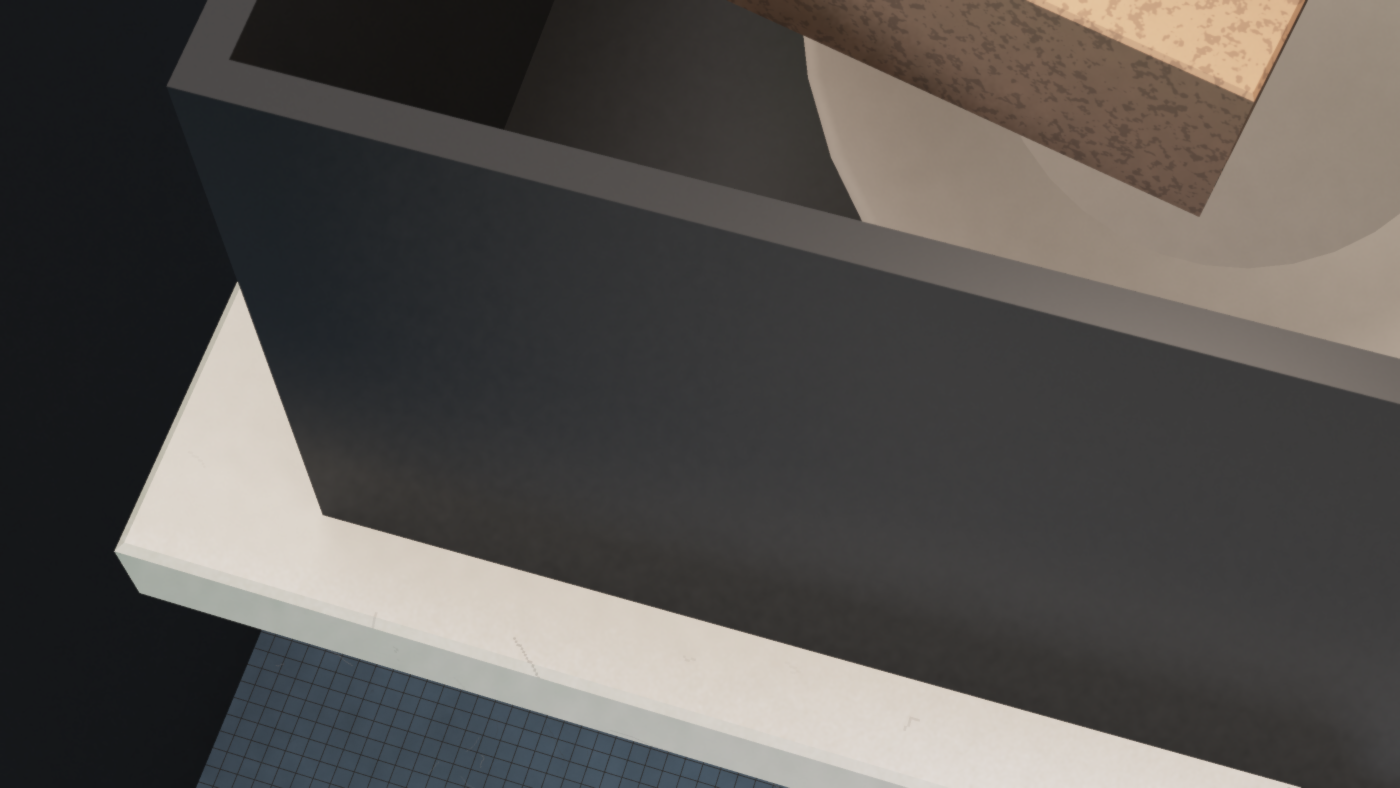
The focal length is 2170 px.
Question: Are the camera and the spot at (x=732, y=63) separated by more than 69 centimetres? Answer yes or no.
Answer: No.

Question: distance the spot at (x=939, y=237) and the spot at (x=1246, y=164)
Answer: 7.3 centimetres.

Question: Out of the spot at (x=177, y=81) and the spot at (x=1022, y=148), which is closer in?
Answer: The spot at (x=177, y=81).

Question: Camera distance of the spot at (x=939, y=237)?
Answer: 45.0 centimetres.

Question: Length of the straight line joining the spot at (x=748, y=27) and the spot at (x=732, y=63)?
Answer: 1.2 centimetres.

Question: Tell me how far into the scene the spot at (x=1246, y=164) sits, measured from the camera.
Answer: 46.8 centimetres.

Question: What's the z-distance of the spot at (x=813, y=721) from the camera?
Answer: 46.9 centimetres.

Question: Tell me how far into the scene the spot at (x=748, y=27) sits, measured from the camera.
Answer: 54.4 centimetres.

